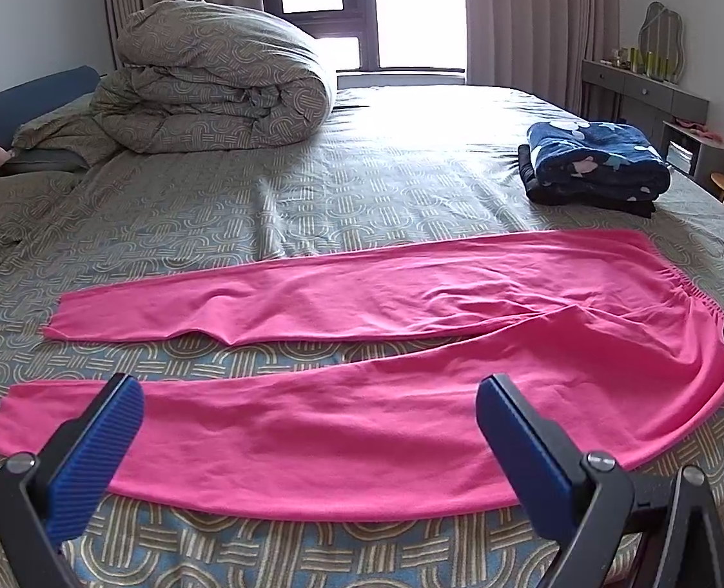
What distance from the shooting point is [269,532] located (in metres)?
0.211

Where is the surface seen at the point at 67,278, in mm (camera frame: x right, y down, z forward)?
(-418, -17, 453)

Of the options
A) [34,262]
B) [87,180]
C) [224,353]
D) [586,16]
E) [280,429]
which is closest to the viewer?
[280,429]

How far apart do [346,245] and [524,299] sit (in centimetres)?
23.0

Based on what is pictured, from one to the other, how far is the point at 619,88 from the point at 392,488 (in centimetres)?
249.9

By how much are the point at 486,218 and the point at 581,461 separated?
500 mm

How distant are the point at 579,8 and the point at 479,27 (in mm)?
766

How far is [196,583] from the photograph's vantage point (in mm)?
177

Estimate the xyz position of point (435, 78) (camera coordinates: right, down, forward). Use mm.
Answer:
(486, -1293, 2135)

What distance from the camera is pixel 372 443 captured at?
262 millimetres

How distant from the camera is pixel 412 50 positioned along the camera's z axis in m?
2.067

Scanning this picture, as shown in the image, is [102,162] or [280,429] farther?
[102,162]

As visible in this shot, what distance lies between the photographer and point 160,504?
0.218 metres

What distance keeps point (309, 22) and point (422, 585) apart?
2.466m

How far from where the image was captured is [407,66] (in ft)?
6.982

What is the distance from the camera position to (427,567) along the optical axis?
194mm

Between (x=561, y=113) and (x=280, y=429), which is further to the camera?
(x=561, y=113)

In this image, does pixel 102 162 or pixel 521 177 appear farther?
pixel 102 162

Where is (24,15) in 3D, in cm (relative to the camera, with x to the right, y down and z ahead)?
(-130.8, -111.5, 83.6)

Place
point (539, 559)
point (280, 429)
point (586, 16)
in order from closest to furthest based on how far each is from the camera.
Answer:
point (539, 559), point (280, 429), point (586, 16)

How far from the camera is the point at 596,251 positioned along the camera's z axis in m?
0.450

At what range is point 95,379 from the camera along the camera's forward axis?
0.310m

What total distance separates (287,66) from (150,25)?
38.7 cm
